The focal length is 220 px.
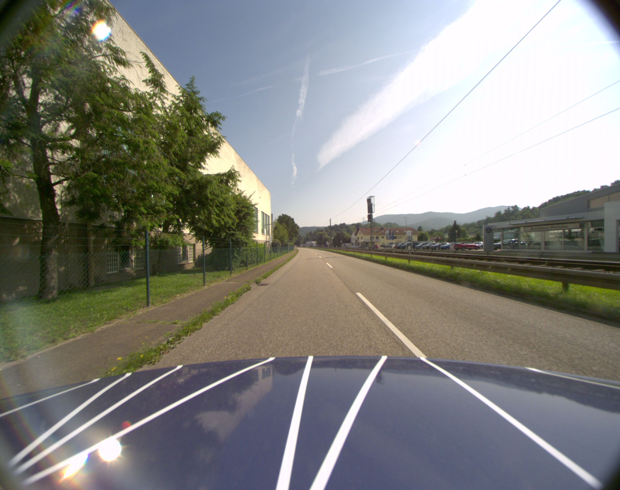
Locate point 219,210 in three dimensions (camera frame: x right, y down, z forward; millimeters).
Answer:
(-4163, -1649, 9857)

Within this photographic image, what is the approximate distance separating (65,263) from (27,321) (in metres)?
4.37

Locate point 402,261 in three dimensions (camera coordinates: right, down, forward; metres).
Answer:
(6.60, 0.99, 15.76)

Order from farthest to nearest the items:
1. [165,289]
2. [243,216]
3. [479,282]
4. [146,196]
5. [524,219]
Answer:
1. [524,219]
2. [243,216]
3. [165,289]
4. [479,282]
5. [146,196]

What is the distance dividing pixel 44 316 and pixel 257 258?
12.7 meters

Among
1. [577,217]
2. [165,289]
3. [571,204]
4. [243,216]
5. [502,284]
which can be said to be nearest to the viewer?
[502,284]

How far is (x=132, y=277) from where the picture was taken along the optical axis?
1054 cm

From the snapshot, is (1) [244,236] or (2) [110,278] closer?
(2) [110,278]

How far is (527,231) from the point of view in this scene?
27.5m

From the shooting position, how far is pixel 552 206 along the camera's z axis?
81.5ft

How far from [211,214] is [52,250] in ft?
14.8

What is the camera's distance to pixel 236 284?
30.6 feet

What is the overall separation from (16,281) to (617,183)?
1554 inches

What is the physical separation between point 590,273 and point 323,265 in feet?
42.6

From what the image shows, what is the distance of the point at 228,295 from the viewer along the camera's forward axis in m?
7.27

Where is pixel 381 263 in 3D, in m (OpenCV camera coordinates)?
(5.19, 1.15, 16.13)

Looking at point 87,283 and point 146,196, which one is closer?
point 146,196

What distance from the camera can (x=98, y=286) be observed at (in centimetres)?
881

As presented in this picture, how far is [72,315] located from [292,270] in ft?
34.8

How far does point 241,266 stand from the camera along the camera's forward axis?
15169 millimetres

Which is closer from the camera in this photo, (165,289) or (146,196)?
(146,196)

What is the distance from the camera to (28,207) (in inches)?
268

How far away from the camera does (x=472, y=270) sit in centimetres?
775
